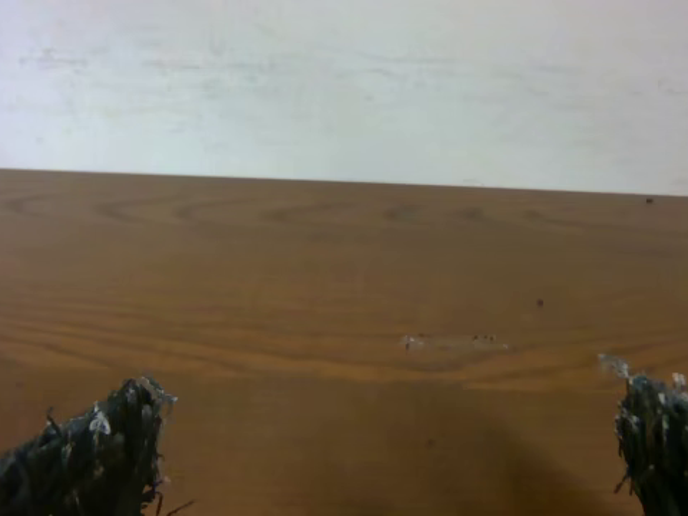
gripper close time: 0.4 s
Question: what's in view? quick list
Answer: brown wood-grain surface, whitish scuffed surface, two dark frayed tips

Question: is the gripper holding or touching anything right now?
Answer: No, nothing is visible between the two fingers.

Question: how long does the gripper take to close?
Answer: The gripper takes 0.4 s to close.

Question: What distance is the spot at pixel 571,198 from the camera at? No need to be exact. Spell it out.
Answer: Five hundred seventy-five millimetres.

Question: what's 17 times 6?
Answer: 102

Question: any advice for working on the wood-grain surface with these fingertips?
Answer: Approach slowly and press lightly, since the fingertips are frayed and could catch or leave bits on the surface.

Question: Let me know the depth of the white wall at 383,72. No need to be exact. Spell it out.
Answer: Five hundred forty-five millimetres.

